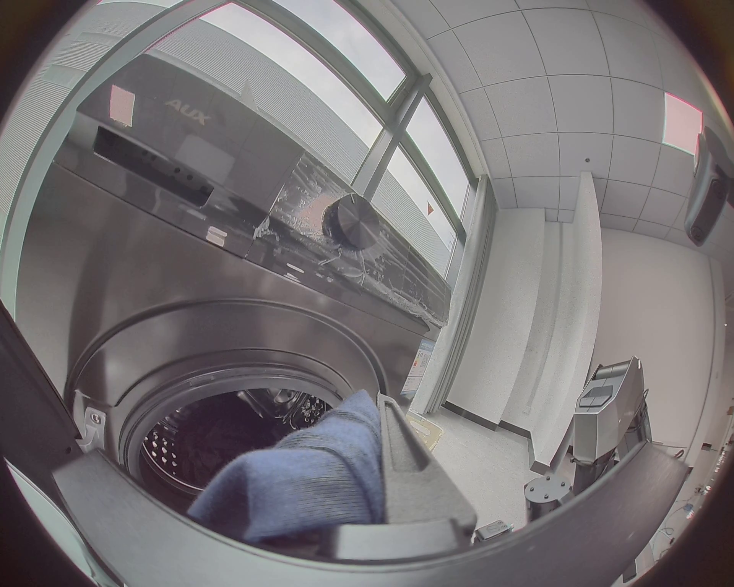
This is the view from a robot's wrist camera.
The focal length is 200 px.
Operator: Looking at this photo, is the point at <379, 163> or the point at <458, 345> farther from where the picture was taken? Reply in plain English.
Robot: It would be the point at <458, 345>.
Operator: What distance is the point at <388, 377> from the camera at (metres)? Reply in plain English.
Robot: 0.30 m.
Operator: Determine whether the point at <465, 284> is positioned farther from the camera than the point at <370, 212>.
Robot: Yes.
